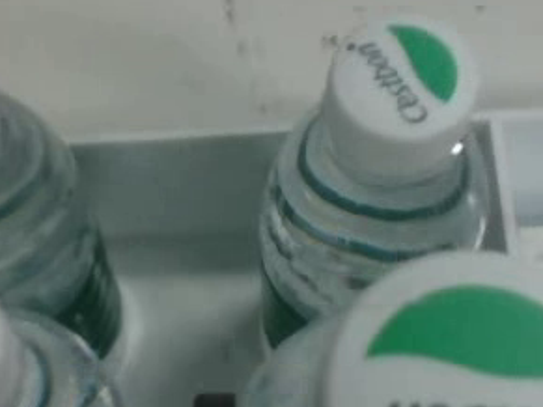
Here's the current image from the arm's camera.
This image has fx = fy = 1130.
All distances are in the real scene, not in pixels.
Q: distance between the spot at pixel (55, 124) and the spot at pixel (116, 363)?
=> 0.113 meters
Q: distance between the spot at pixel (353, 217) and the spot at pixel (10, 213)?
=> 0.086 meters
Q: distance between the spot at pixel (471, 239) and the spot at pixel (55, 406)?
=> 0.114 meters
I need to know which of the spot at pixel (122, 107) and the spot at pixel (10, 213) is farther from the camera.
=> The spot at pixel (122, 107)
